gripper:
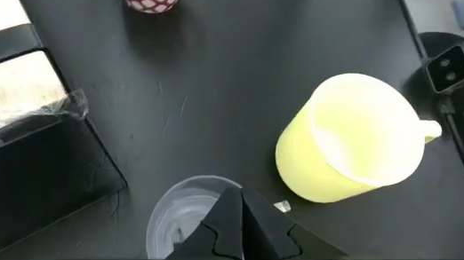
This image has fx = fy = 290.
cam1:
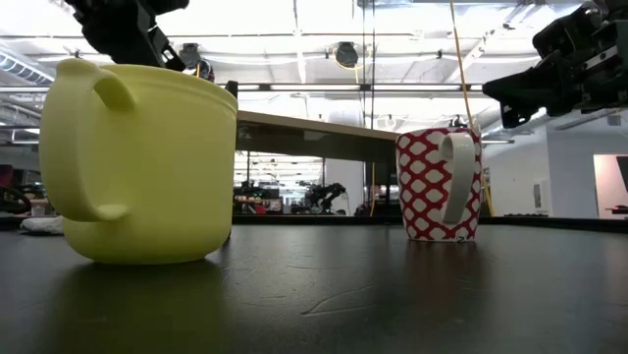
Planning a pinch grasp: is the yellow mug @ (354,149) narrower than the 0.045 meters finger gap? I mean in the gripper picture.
No

